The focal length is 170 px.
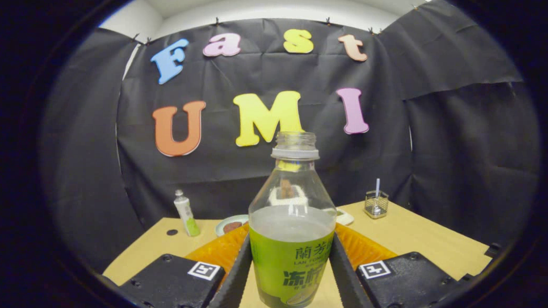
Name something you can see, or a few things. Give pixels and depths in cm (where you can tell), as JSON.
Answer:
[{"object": "little white-and-green tube", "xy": [186, 213], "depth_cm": 51.9}, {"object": "orange ribbed coaster", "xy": [214, 251], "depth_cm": 9.0}, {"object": "wooden table", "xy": [424, 243]}, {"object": "small plate", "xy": [220, 229], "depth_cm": 57.1}, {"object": "uncapped clear bottle", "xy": [292, 259]}, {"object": "straw", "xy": [377, 188], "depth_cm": 58.5}]

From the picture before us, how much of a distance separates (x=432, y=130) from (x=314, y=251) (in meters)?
1.059

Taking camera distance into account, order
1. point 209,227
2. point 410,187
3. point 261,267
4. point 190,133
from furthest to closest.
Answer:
point 410,187 → point 190,133 → point 209,227 → point 261,267

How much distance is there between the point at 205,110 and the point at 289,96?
0.420 metres

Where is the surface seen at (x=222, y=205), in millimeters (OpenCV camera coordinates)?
(-253, 282, 751)

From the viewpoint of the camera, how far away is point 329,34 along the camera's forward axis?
2.678 feet

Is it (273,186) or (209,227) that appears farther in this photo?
(209,227)

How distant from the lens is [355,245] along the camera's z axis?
0.089m

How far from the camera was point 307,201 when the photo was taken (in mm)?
98

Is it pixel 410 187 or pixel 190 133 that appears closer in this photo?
pixel 190 133

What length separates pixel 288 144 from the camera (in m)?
0.106

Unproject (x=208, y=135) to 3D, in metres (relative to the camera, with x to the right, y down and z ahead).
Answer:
(-0.310, -0.102, 0.752)

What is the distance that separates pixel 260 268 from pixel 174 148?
801mm

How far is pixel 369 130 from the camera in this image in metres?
0.828

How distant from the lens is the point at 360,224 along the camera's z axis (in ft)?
1.668

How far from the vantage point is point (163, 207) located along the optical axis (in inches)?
27.90

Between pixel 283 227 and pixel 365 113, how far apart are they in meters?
0.940

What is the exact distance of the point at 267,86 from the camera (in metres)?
0.786
